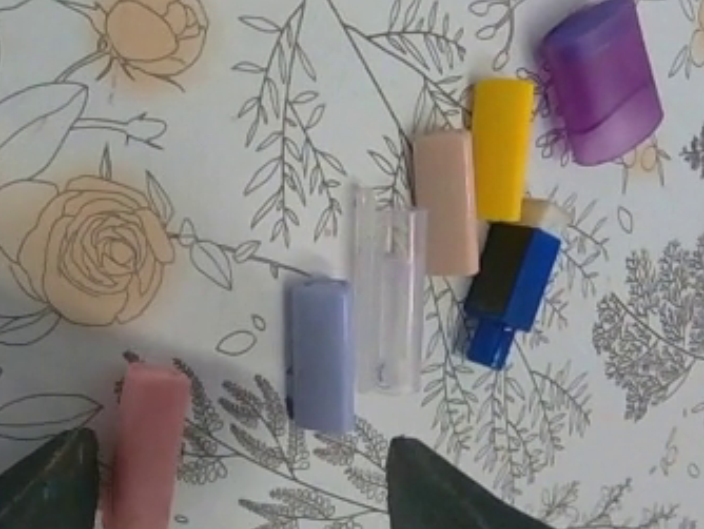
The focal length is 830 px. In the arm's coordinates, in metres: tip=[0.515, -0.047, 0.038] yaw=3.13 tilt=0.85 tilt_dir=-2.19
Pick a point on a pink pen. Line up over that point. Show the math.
Pink pen: at (152, 403)
Spot straight below the gripper: (192, 428)
Error right in the picture ≈ -0.013 m
Error up in the picture ≈ 0.009 m
Picture right, in the arm's axes = (cos(yaw), sin(yaw)) = (cos(3.13), sin(3.13)) = (-1.000, 0.012)
Picture up, in the arm's axes = (-sin(yaw), cos(yaw)) = (-0.012, -1.000)
Move = error right * picture right + error up * picture up = -0.013 * (-1.000, 0.012) + 0.009 * (-0.012, -1.000) = (0.013, -0.009) m
Target = tip + move = (0.515, -0.047) + (0.013, -0.009) = (0.528, -0.056) m
Distance to move = sqrt(0.013^2 + (-0.009)^2) = 0.016 m
Lined up to begin with (within 0.02 m)? 0.016 < 0.02, so yes
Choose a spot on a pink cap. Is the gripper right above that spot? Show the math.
Pink cap: at (443, 154)
Spot straight below the gripper: (192, 428)
Error right in the picture ≈ 0.055 m
Error up in the picture ≈ 0.054 m
Picture right, in the arm's axes = (cos(yaw), sin(yaw)) = (cos(3.13), sin(3.13)) = (-1.000, 0.012)
Picture up, in the arm's axes = (-sin(yaw), cos(yaw)) = (-0.012, -1.000)
Move = error right * picture right + error up * picture up = 0.055 * (-1.000, 0.012) + 0.054 * (-0.012, -1.000) = (-0.056, -0.053) m
Target = tip + move = (0.515, -0.047) + (-0.056, -0.053) = (0.459, -0.100) m
Distance to move = sqrt((-0.056)^2 + (-0.053)^2) = 0.077 m
Lined up (within 0.02 m)? 0.077 >= 0.02, so no
